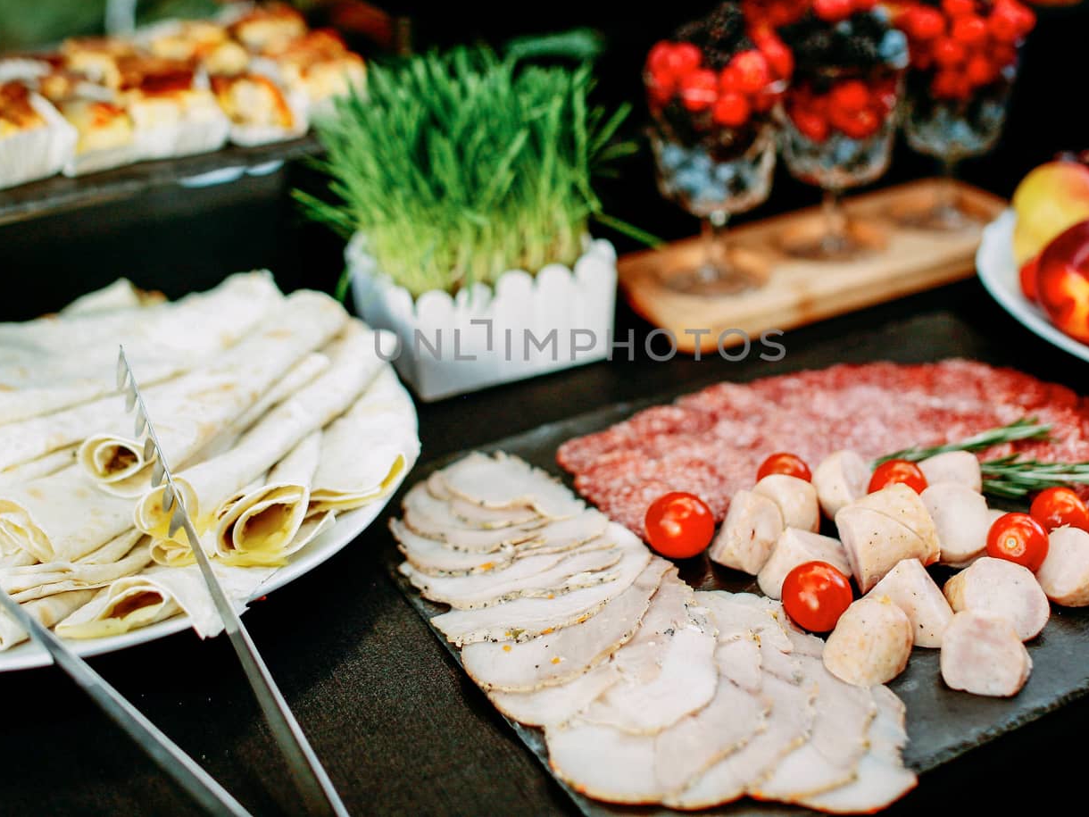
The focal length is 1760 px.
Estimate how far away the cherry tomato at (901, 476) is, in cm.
82.7
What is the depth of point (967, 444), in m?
0.885
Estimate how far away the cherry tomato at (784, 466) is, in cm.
85.0
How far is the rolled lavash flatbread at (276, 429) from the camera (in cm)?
81.7
